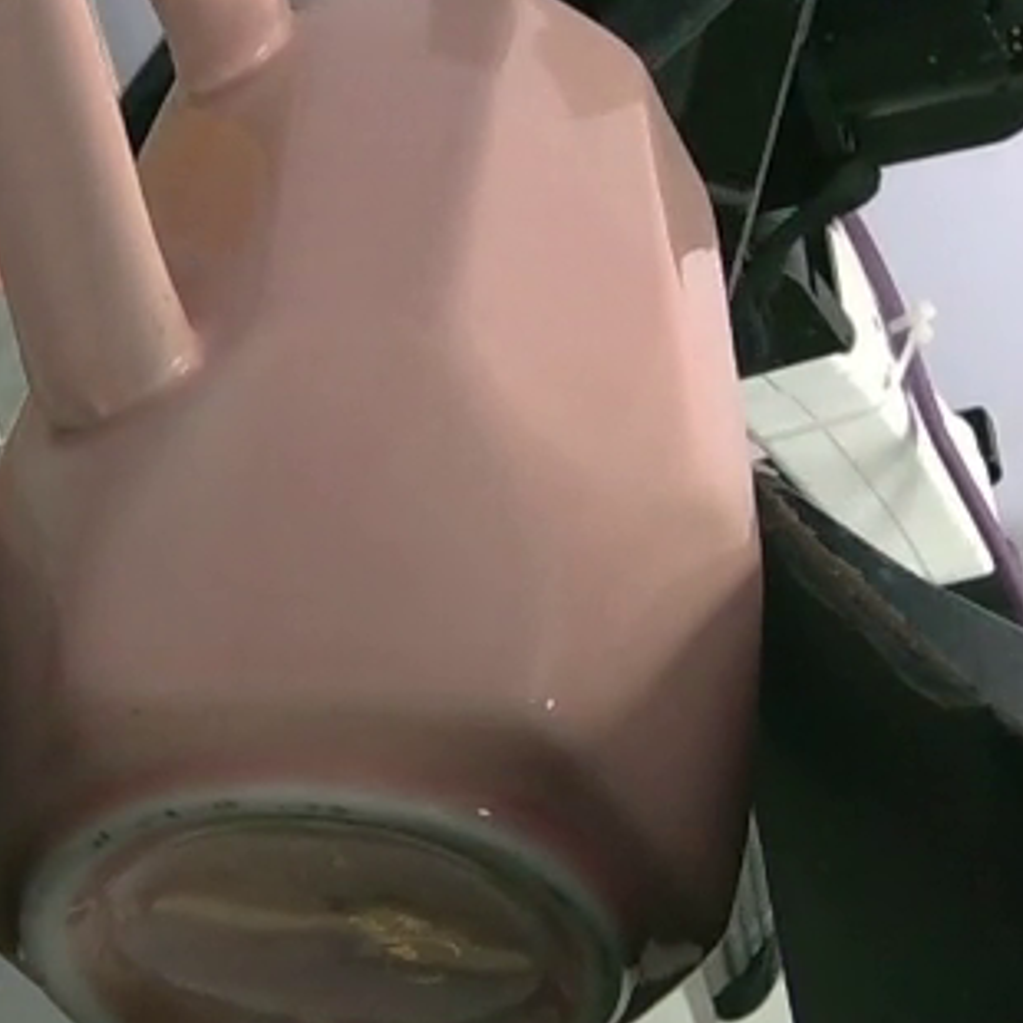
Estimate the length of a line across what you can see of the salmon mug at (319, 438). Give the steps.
Real span ≈ 6.6 cm
Opposite edges: (2, 452), (741, 420)
Apparent span = √((741 - 2)² + (452 - 420)²) = 740 px
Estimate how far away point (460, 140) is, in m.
0.12
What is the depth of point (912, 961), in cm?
9.2
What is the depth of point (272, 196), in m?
0.12
